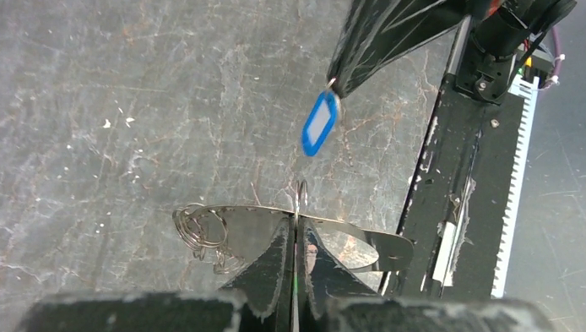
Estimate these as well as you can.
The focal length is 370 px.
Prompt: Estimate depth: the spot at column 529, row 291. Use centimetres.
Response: 39

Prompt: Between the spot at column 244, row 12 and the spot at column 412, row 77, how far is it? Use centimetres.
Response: 24

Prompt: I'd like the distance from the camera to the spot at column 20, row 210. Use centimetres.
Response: 37

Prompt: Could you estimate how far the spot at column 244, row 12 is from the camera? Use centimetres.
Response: 51

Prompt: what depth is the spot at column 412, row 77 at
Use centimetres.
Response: 49

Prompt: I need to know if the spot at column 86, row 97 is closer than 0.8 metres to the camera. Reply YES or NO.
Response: YES

